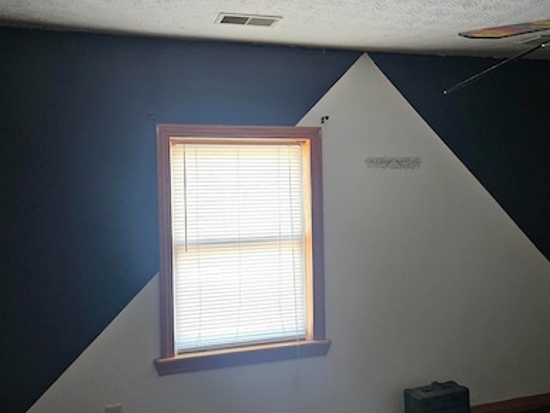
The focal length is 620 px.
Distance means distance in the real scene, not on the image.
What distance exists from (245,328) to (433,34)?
6.32 feet

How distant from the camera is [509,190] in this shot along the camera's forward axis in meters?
3.98

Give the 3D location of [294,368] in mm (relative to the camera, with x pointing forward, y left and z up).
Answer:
(3580, -116, -930)

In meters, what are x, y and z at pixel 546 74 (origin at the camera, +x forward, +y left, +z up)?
(4.03, -1.85, 0.90)

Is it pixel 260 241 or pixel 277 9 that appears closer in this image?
pixel 277 9

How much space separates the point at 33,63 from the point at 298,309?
1931 millimetres

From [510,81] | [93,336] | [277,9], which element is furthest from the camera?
[510,81]

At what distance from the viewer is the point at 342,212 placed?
366 cm

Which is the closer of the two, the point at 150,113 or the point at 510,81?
the point at 150,113

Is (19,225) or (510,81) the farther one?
(510,81)

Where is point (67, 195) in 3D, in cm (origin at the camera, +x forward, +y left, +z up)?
(322, 104, 6)

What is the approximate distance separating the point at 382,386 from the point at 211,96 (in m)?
2.01

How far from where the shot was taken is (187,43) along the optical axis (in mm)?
3375

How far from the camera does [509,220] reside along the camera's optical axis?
13.1 ft

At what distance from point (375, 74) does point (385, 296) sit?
4.46ft

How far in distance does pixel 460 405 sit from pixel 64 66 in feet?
9.36

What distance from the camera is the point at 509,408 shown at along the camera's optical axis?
3.99 m

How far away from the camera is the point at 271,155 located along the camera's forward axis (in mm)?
3564

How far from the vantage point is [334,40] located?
340 cm

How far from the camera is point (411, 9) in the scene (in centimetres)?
272

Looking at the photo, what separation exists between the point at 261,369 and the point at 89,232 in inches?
47.3

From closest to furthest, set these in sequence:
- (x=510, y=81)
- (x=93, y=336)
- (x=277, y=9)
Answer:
(x=277, y=9)
(x=93, y=336)
(x=510, y=81)

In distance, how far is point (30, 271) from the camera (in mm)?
3183
